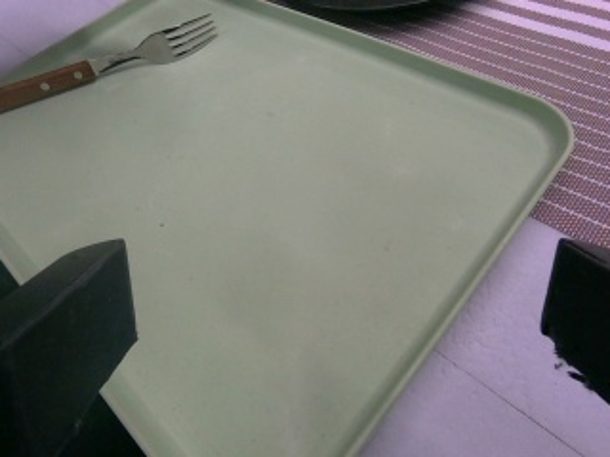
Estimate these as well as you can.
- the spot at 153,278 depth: 21.8 cm
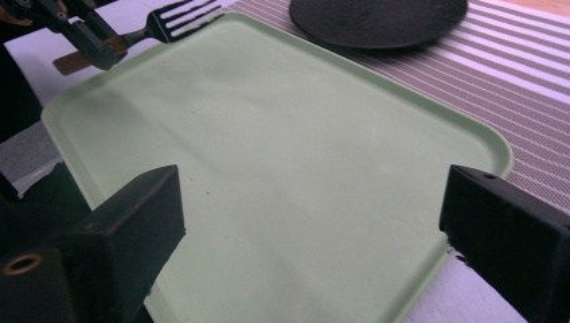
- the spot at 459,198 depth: 8.4 cm
